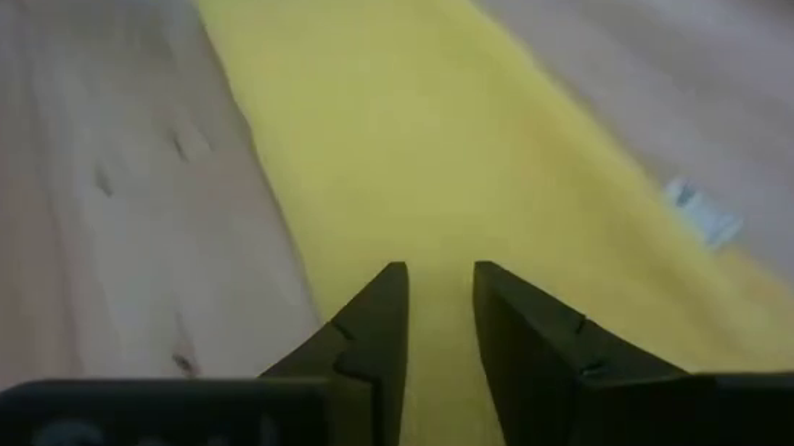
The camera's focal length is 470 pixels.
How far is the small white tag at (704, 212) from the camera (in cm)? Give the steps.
Physical span ≈ 2.4 cm
Edge pixels: (672, 180), (730, 238)
Apparent span = √((730 - 672)² + (238 - 180)²) = 82 px
Depth = focal length × physical span / apparent span = 470 × 2.4 / 82 = 13.8 cm
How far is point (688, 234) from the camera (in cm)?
13.6
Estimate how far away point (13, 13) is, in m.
0.222
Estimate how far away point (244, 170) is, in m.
0.158
